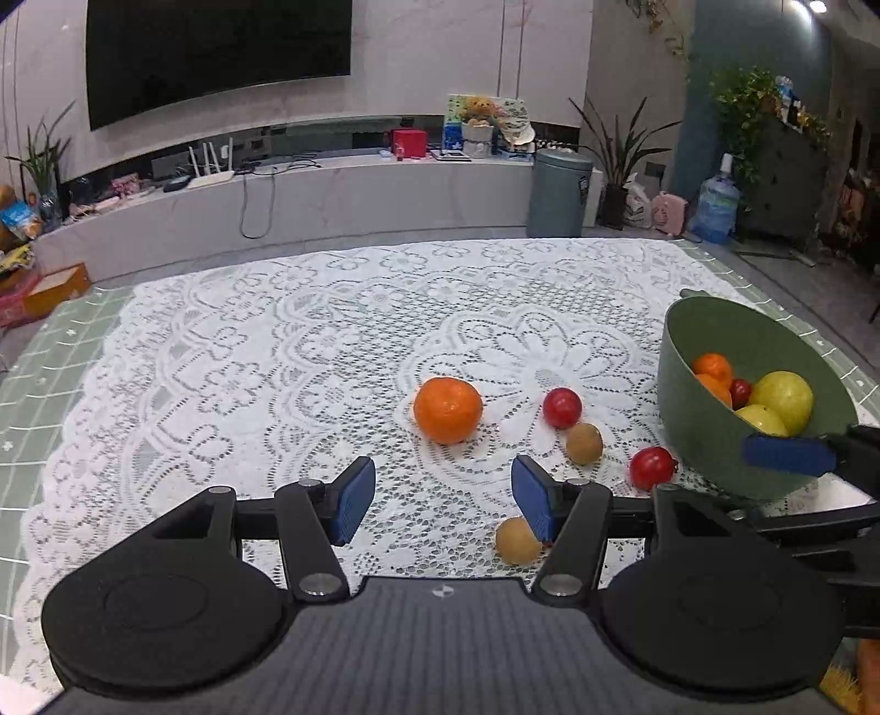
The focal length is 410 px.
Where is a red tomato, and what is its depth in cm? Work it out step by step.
Pixel: (564, 408)
Endpoints: (562, 388), (562, 429)
Size in the image = 429 - 388 = 41 px
Physical size ~ 3.0 cm
Distance from the camera = focal length * physical size / size in the image = 410 * 3.0 / 41 = 30.0 cm
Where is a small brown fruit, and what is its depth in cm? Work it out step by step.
Pixel: (582, 440)
Endpoints: (584, 423), (584, 465)
Size in the image = 465 - 423 = 42 px
Physical size ~ 2.9 cm
Distance from the camera = focal length * physical size / size in the image = 410 * 2.9 / 42 = 28.3 cm
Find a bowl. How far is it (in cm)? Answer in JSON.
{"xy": [704, 430], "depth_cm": 22.8}
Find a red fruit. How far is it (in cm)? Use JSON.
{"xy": [741, 390], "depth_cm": 30.6}
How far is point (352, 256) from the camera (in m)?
0.527
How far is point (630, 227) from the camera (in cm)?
200.5
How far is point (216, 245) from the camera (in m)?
1.490
